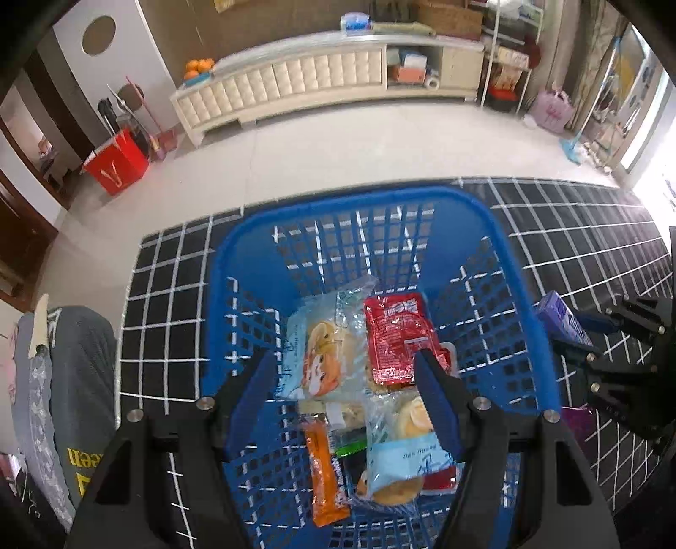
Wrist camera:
Does pixel (276, 210) lie beyond 0.25 metres of the camera? -> No
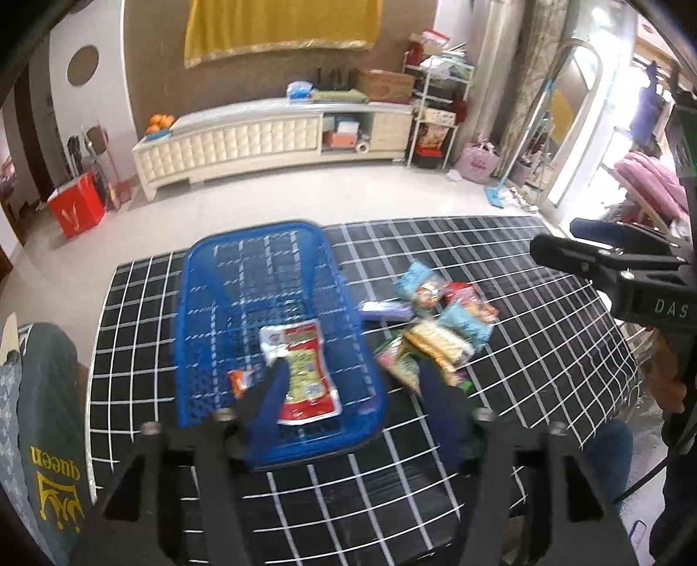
Does pixel (304, 321) lie beyond 0.65 metres of the camera? -> No
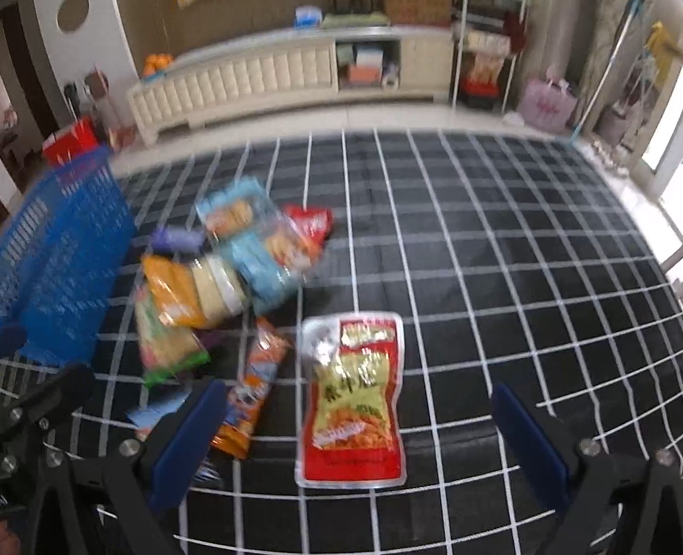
Does pixel (453, 83) lie beyond 0.9 metres of the camera? -> Yes
